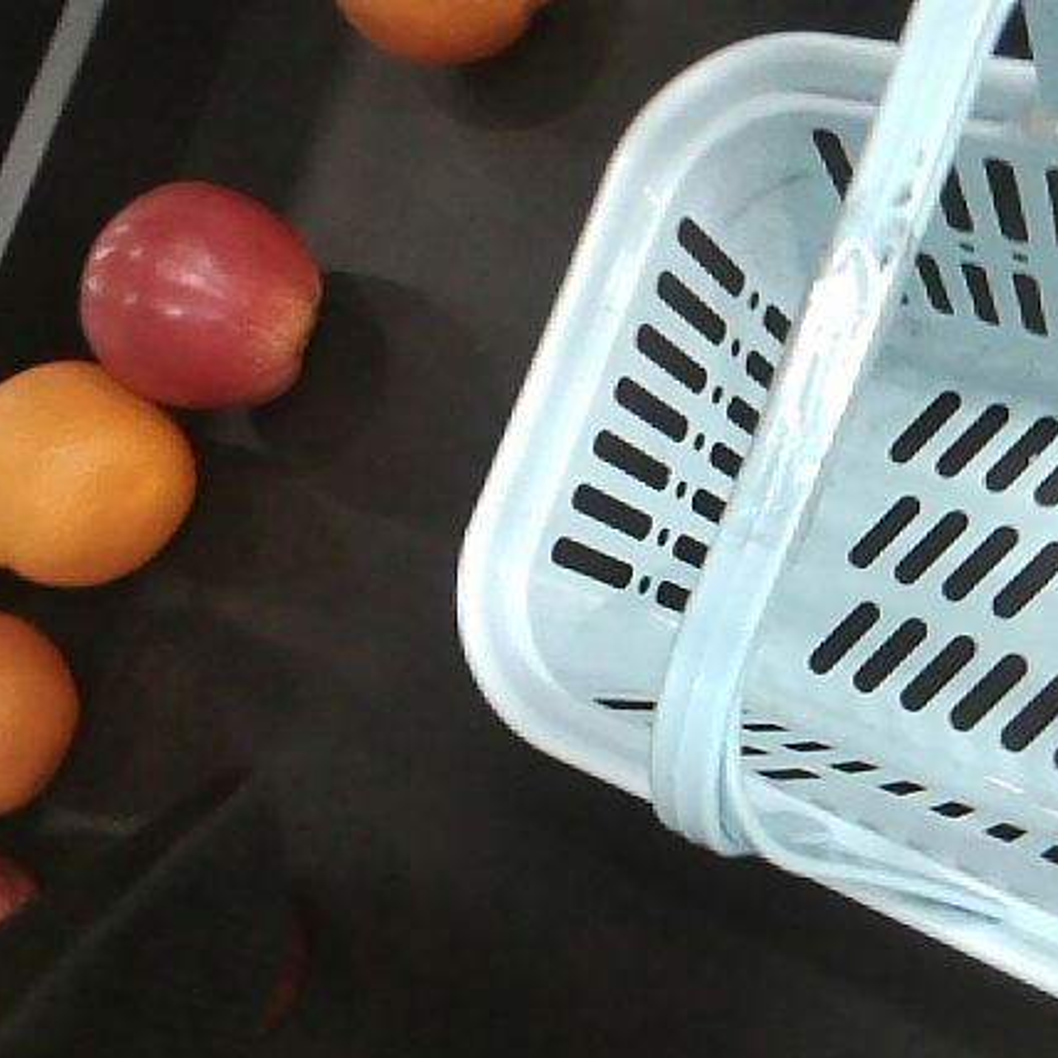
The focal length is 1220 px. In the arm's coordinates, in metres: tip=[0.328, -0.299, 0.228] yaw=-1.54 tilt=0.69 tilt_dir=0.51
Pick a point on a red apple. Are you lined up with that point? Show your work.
Red apple: at (198, 292)
Spot straight below the gripper: (978, 828)
Offset right in the image ≈ -0.287 m
Offset up in the image ≈ 0.199 m
Image right, in the arm's axes = (cos(yaw), sin(yaw)) = (cos(-1.54), sin(-1.54)) = (0.031, -1.000)
Image up, in the arm's axes = (-sin(yaw), cos(yaw)) = (1.000, 0.031)
Move = offset right × image right + offset up × image up = -0.287 × (0.031, -1.000) + 0.199 × (1.000, 0.031) = (0.190, 0.293) m
Target = tip + move = (0.328, -0.299) + (0.190, 0.293) = (0.518, -0.006) m
Length of the move = √(0.190² + 0.293²) = 0.349 m
Lined up (within 0.02 m)? 0.349 ≥ 0.02, so no
